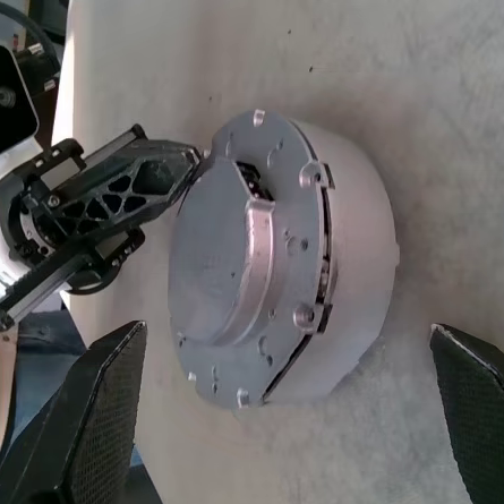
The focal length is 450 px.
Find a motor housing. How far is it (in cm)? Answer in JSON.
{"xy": [360, 239], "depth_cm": 9.9}
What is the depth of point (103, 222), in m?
0.181
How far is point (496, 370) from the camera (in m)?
0.078
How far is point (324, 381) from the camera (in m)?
0.113
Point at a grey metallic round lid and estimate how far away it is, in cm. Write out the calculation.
Position in the image: (240, 266)
Edges: (253, 406), (309, 126)
Size in pixels = sqrt((309 - 253)**2 + (406 - 126)**2) = 286 px
Real size ~ 6.9 cm
Depth = focal length * real size / size in pixels = 450 * 6.9 / 286 = 10.9 cm
